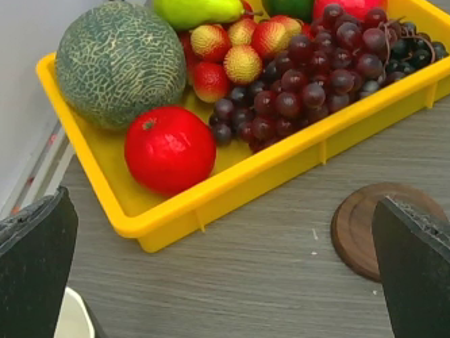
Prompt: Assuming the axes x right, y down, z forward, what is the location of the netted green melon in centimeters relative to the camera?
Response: (-10.1, -7.4, 44.7)

